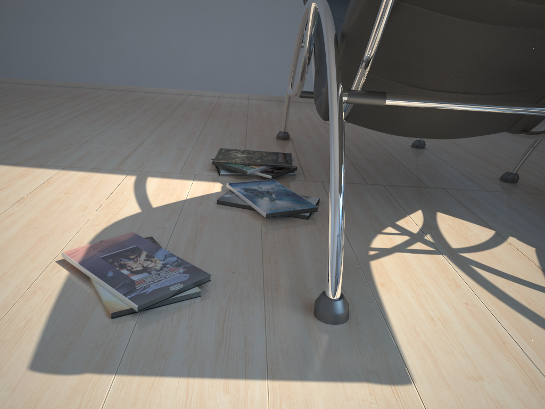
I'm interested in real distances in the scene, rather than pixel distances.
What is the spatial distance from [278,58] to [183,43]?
0.79 meters

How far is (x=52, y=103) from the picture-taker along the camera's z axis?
3.14 meters

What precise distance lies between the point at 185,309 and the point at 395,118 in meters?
0.88

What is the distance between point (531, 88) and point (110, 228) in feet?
4.05

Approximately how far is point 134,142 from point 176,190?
2.46 feet

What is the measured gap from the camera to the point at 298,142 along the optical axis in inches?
99.8

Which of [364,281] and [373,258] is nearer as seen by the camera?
[364,281]

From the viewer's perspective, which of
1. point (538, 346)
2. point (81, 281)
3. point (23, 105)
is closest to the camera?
point (538, 346)

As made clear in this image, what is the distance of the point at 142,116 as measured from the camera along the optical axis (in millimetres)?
2918

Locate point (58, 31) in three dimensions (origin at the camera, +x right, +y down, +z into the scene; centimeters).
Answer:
(-172, -139, 379)

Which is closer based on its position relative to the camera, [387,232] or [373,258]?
[373,258]

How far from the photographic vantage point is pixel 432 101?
107 cm

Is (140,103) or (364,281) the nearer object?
(364,281)

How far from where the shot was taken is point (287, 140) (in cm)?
256

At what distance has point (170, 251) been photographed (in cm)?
121

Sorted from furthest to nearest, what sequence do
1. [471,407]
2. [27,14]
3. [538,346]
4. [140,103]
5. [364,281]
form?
[27,14]
[140,103]
[364,281]
[538,346]
[471,407]

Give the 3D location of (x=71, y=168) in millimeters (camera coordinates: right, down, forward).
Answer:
(-775, -141, 1820)

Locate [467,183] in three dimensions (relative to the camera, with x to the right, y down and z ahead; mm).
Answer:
(827, -87, 2007)

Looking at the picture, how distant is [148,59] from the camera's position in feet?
12.8

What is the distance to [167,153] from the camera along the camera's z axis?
2127mm

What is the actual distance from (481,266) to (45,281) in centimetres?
107

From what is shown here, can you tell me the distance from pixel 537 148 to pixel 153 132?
7.45 feet

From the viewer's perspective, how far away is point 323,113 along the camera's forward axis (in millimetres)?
1483
